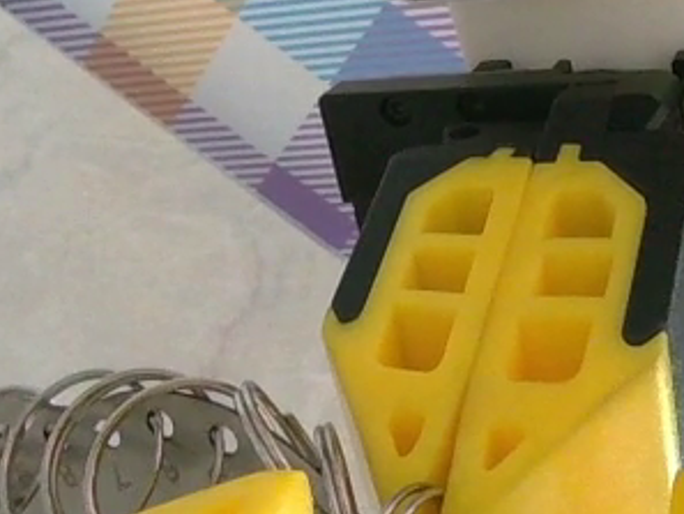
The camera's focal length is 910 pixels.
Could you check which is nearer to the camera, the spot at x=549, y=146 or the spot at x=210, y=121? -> spot at x=549, y=146
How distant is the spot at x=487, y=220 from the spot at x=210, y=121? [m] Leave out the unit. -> 0.653
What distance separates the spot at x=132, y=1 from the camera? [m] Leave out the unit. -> 0.735
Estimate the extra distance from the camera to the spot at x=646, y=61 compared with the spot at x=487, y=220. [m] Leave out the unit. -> 0.028
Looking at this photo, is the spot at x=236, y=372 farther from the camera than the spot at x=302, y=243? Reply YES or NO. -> NO.
